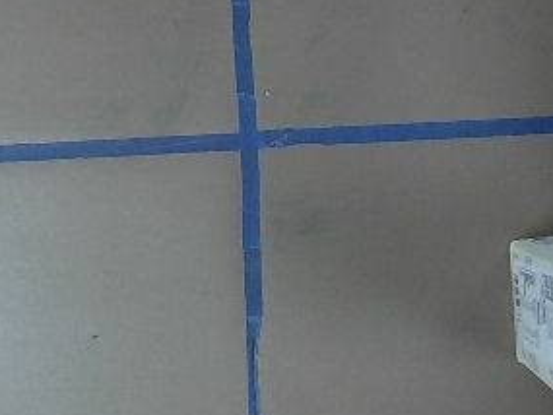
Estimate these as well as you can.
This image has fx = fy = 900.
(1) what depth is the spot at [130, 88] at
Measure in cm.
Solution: 49.8 cm, roughly.
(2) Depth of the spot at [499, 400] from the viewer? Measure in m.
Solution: It's 0.543 m away.
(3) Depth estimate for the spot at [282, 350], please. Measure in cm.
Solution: It's roughly 52.7 cm from the lens.
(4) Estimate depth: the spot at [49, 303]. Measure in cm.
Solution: I'd estimate 51.2 cm.
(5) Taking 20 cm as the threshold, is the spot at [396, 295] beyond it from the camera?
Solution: yep
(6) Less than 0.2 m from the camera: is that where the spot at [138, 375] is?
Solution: nope
